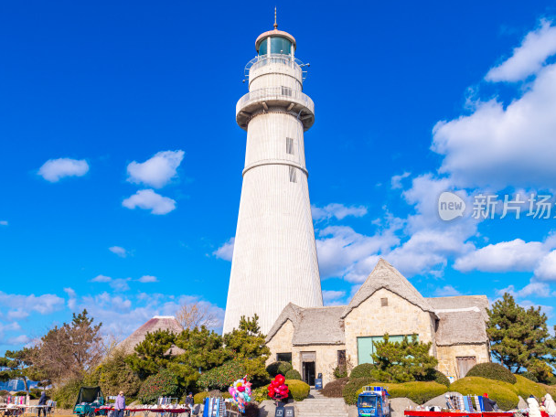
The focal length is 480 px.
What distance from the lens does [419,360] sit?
91.3ft

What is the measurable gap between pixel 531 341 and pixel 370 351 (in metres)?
11.4

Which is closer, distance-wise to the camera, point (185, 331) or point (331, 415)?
point (331, 415)

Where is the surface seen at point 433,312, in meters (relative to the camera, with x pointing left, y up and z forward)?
(-10.75, -7.16, 33.29)

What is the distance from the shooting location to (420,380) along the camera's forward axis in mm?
27949

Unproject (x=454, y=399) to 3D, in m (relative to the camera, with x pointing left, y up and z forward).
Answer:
(-8.73, -9.41, 23.85)

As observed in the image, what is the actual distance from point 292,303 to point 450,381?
12965mm

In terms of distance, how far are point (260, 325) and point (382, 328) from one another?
10.0 m

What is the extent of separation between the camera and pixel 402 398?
25095 mm

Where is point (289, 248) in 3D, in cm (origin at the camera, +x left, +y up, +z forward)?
(-94, -327, 3956)

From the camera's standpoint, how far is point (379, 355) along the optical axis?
2893 cm

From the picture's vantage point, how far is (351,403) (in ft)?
87.3

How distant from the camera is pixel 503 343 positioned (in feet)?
108

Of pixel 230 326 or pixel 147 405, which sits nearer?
pixel 147 405

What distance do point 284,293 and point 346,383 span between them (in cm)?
1060

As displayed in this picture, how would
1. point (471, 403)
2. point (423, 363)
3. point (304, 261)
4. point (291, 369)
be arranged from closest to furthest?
point (471, 403) < point (423, 363) < point (291, 369) < point (304, 261)

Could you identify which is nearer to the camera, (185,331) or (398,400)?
(398,400)

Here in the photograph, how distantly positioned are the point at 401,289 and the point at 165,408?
17.1 metres

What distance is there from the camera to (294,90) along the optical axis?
141 feet

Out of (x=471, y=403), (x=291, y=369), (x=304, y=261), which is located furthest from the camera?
(x=304, y=261)

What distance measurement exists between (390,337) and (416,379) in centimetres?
504

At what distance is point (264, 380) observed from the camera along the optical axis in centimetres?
2979

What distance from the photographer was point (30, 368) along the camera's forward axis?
4343 cm
